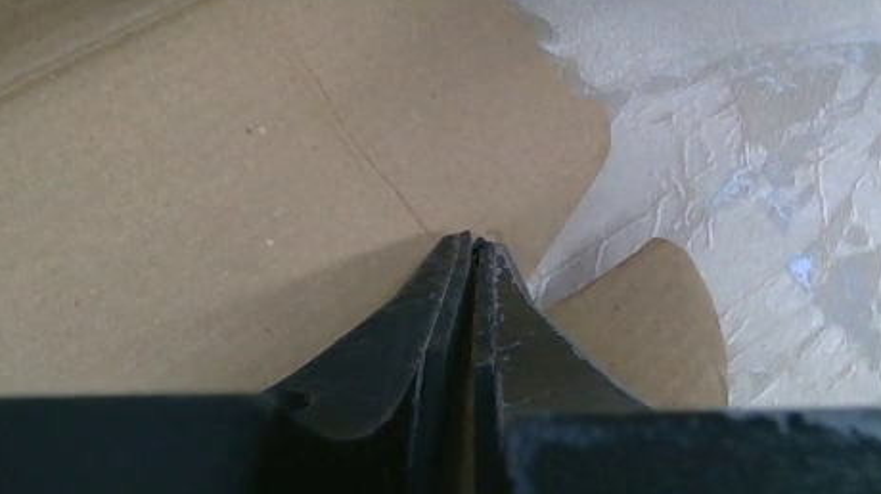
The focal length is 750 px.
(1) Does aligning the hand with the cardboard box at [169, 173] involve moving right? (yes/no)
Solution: No
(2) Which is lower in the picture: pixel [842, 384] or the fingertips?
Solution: Pixel [842, 384]
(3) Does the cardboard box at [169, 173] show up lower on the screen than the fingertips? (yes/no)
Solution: No
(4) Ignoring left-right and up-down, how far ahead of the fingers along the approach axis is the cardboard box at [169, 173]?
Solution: 0.6 cm
